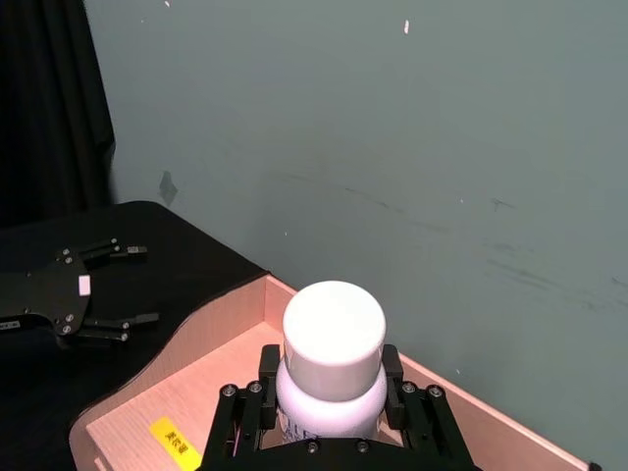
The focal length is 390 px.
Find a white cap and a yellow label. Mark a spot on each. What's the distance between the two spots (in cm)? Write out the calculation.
White cap: at (324, 352), depth ≈ 11.8 cm
Yellow label: at (175, 444), depth ≈ 26.6 cm
Offset across the image ≈ 14.7 cm
Depth offset = 26.6 − 11.8 = 14.8 cm
Straight-line distance = √(offset across the image² + depth offset²) = √(14.7² + 14.8²) = 20.9 cm
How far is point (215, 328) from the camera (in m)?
0.339
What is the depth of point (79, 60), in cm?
80.0
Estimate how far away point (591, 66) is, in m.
0.289
